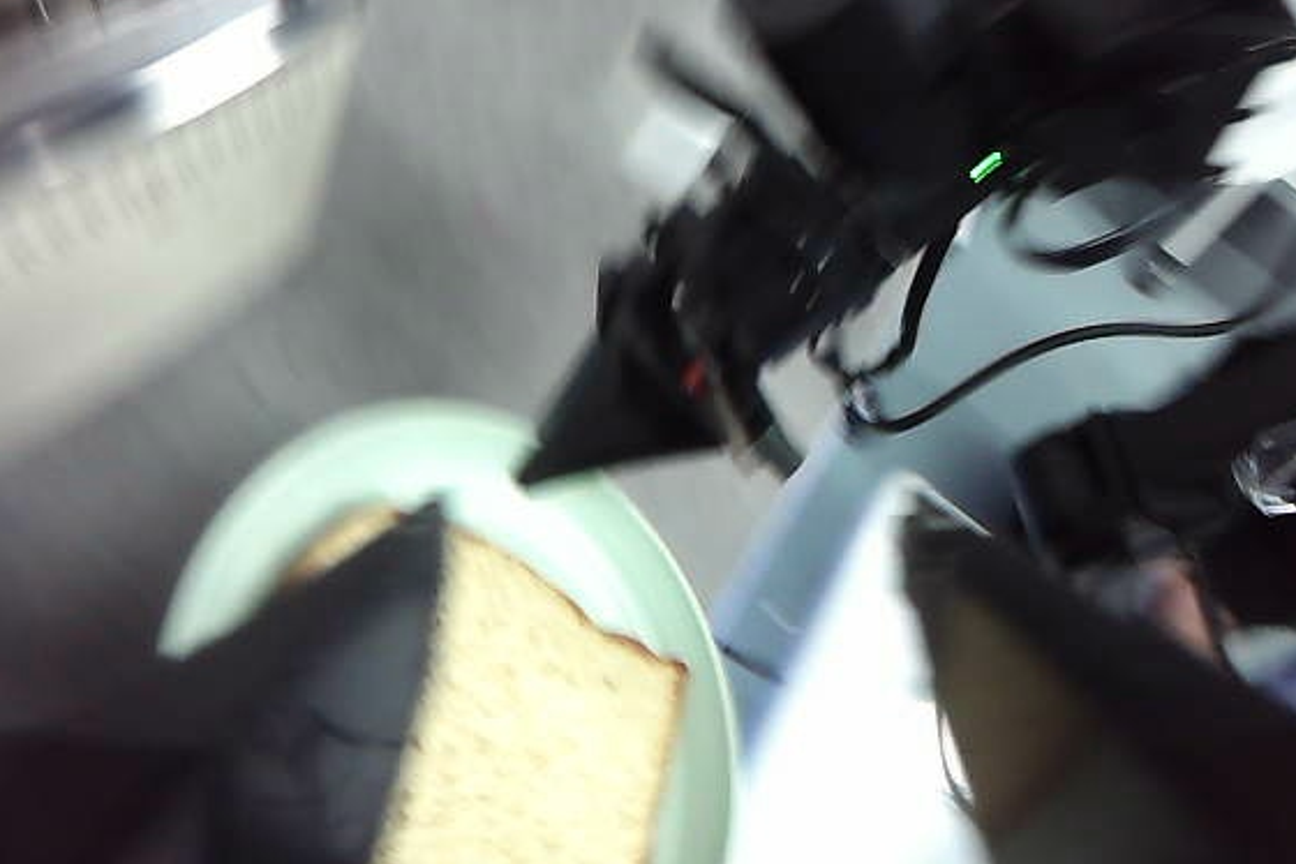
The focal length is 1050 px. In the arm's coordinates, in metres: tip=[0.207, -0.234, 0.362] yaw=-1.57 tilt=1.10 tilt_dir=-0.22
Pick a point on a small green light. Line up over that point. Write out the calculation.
Small green light: at (985, 167)
Where the gripper would land: below the image
Gap right in the image ≈ 0.107 m
Gap up in the image ≈ 0.148 m
Image right, in the arm's axes = (cos(yaw), sin(yaw)) = (cos(-1.57), sin(-1.57)) = (0.001, -1.000)
Image up, in the arm's axes = (-sin(yaw), cos(yaw)) = (1.000, 0.001)
Move = gap right × image right + gap up × image up = 0.107 × (0.001, -1.000) + 0.148 × (1.000, 0.001) = (0.148, -0.107) m
New position = tip + move = (0.207, -0.234) + (0.148, -0.107) = (0.355, -0.341) m
Distance to move = √(0.148² + (-0.107)²) = 0.183 m
Lined up to begin with (within 0.02 m)? 0.183 ≥ 0.02, so no
